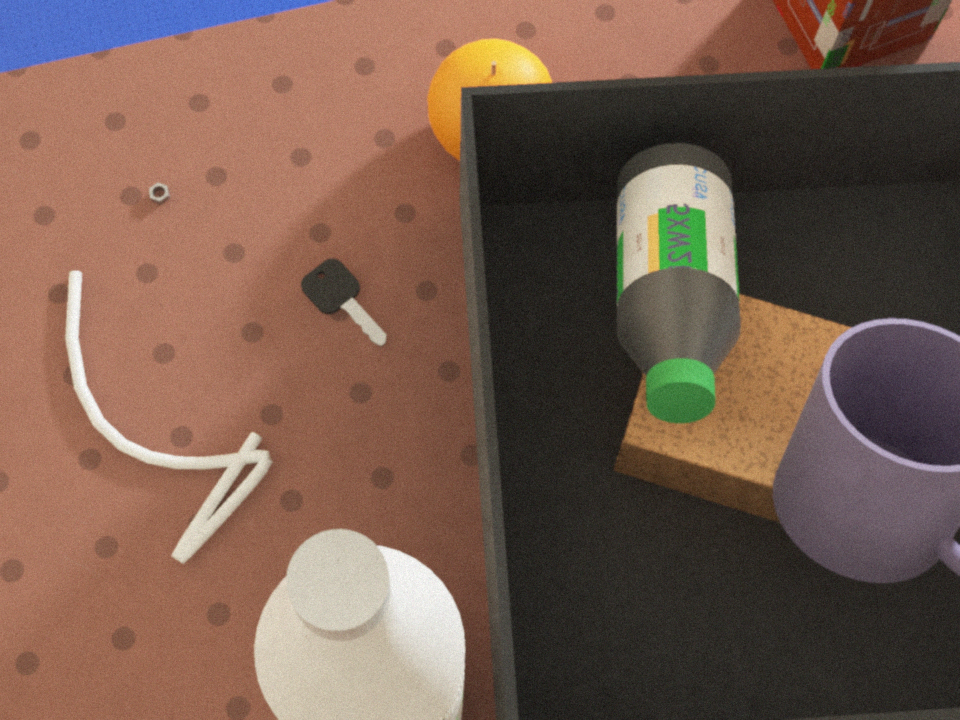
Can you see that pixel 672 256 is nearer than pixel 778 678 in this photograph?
Yes

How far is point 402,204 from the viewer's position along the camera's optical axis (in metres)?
0.824

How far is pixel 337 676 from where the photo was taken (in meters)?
0.507

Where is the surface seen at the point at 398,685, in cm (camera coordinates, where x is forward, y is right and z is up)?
(51.9, -2.8, -11.0)

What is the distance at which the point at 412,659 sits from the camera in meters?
0.519

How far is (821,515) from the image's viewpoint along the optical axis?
656mm

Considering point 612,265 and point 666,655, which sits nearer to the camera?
point 666,655

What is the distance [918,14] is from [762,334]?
216 millimetres

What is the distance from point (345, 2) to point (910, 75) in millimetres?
321

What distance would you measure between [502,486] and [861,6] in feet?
1.009

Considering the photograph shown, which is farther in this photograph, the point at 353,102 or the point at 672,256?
the point at 353,102

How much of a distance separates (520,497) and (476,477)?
0.081ft

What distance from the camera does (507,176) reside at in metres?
0.791

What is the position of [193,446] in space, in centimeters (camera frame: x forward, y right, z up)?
(77.5, -14.4, -4.4)

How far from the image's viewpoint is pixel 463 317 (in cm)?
80.2

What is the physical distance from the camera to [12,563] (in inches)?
29.64

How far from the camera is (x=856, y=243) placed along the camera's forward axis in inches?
32.18
